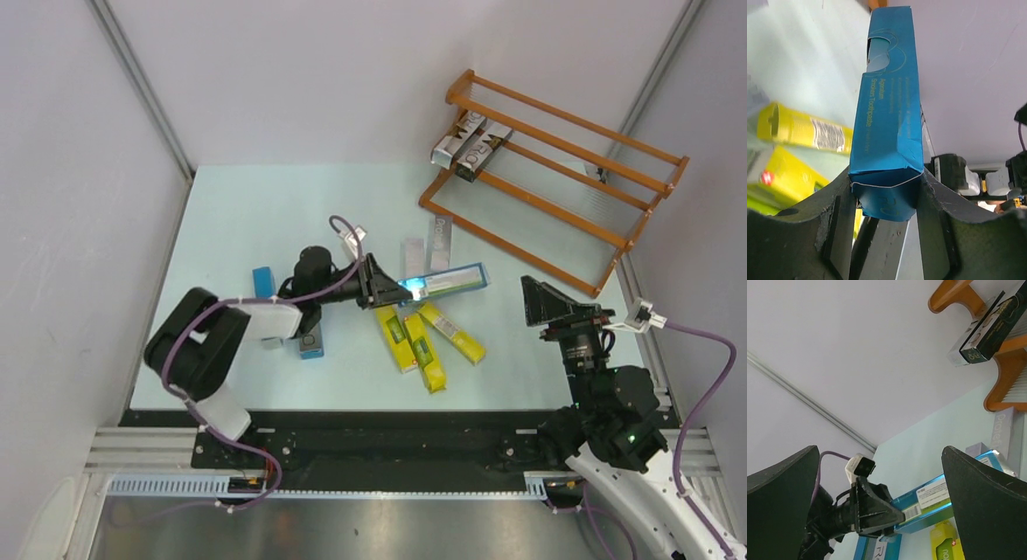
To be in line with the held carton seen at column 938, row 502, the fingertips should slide 8.2 centimetres right.
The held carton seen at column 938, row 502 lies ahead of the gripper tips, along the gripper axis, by 4.3 centimetres.
